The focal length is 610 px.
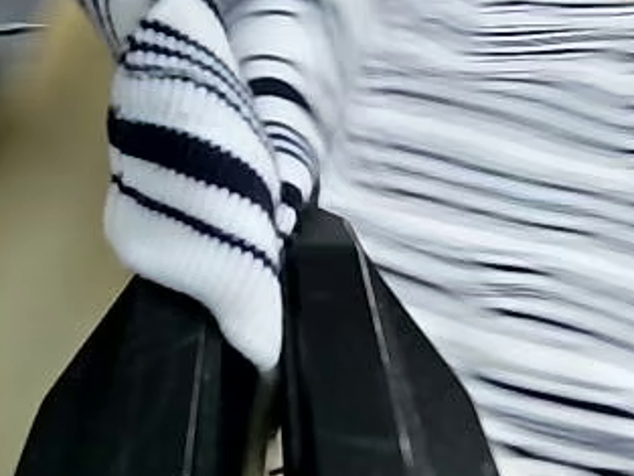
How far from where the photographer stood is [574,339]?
0.191 m

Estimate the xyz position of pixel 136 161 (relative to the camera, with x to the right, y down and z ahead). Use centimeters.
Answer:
(-1.9, -0.8, 6.3)

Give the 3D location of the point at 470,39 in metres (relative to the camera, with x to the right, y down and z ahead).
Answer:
(0.061, -0.080, 0.245)

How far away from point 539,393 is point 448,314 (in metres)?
0.031

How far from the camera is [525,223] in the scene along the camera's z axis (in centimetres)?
20.7

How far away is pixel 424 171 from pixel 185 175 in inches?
6.15

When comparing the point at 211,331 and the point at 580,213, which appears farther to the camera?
the point at 580,213

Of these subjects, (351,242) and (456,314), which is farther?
(456,314)

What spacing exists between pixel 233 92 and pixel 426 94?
17.2 centimetres

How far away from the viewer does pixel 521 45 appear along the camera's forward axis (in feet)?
0.812

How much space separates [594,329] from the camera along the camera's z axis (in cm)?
19.4

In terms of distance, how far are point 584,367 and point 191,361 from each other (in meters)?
0.159

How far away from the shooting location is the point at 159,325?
60 millimetres

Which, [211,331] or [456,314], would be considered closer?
[211,331]

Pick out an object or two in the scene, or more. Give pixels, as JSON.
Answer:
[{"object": "T-shirt", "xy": [227, 21]}]

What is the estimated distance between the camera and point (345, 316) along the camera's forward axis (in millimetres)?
64

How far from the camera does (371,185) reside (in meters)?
0.201

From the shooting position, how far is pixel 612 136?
23.0 centimetres
